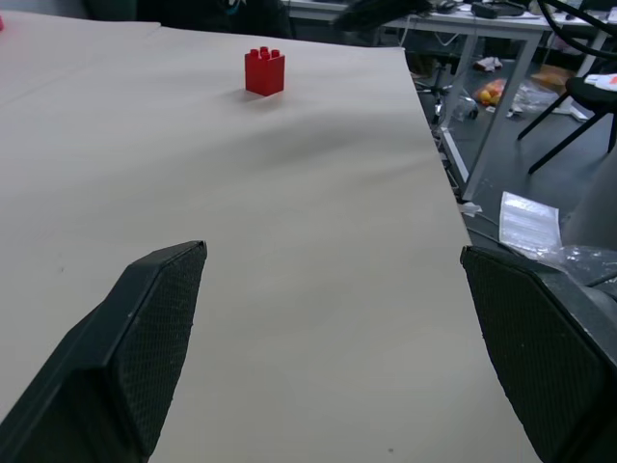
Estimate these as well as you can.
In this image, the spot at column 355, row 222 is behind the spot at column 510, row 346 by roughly 17.3 cm.
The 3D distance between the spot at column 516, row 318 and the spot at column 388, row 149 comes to 27.7 cm.
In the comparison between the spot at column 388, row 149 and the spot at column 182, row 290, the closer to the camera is the spot at column 182, row 290.
